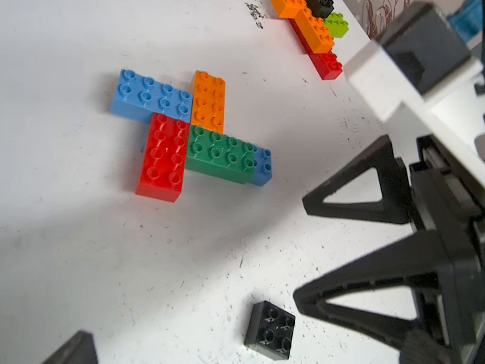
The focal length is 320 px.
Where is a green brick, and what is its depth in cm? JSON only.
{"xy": [219, 155], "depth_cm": 27.2}
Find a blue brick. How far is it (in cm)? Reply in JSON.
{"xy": [144, 96], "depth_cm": 26.3}
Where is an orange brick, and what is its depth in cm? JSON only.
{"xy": [209, 87], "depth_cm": 30.6}
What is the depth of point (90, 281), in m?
0.220
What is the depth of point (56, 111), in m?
0.261
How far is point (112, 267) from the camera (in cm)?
23.1
